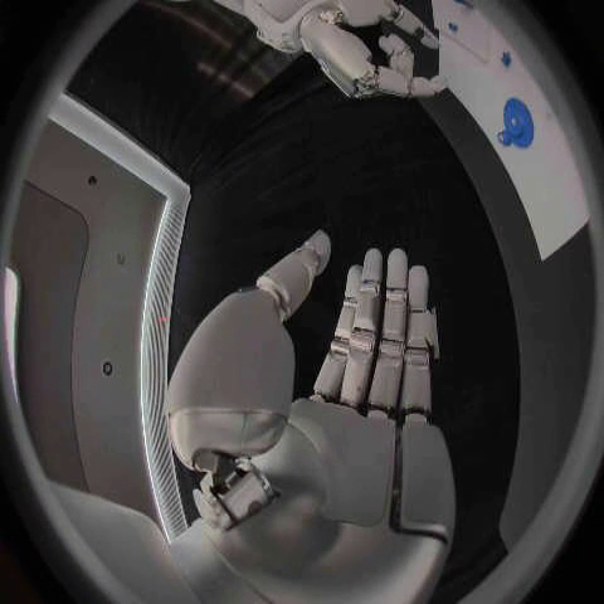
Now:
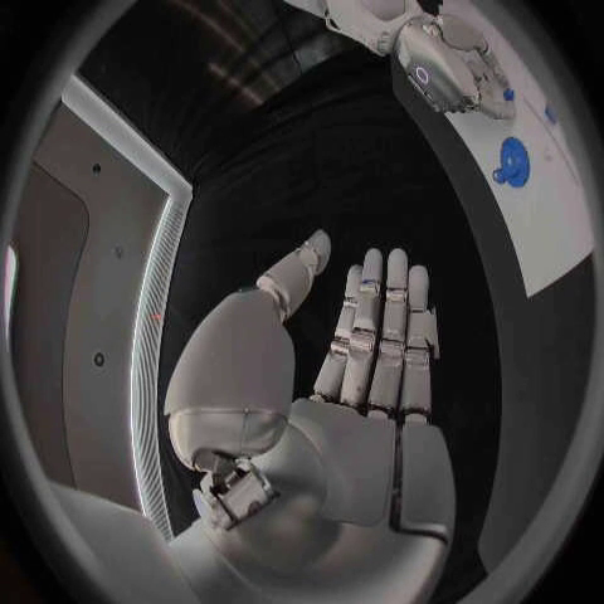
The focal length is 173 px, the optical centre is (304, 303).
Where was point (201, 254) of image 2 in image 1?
[203, 253]
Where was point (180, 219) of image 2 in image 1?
[180, 220]
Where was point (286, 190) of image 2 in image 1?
[285, 180]
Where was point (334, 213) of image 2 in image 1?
[335, 198]
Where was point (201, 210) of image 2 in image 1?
[201, 209]
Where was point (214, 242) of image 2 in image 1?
[215, 239]
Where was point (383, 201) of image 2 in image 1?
[384, 183]
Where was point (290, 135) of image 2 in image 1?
[285, 125]
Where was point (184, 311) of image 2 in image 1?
[189, 312]
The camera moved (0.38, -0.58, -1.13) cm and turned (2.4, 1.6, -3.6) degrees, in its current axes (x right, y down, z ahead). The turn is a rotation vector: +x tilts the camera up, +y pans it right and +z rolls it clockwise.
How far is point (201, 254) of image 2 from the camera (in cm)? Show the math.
In image 1: (203, 253)
Lens distortion: too large to triangulate
Estimated depth: about 103.8 cm
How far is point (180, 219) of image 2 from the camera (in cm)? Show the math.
In image 1: (180, 220)
Lens distortion: too large to triangulate
Estimated depth: about 127.8 cm
